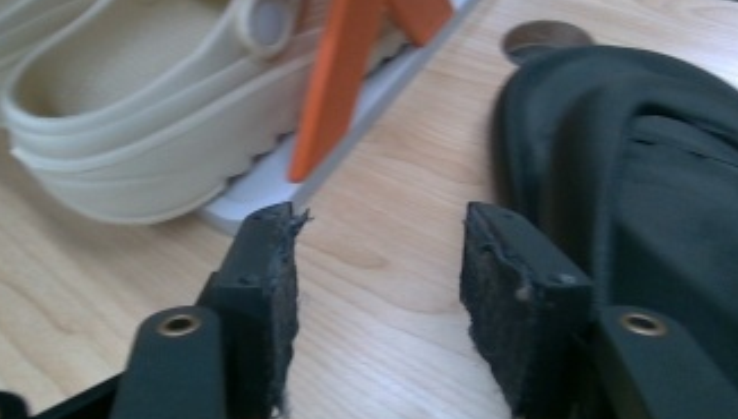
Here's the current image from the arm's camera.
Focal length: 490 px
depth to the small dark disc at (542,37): 29.2 cm
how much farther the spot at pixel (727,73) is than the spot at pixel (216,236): 3.9 cm
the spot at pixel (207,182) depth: 19.5 cm
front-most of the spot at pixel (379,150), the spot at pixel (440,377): the spot at pixel (440,377)
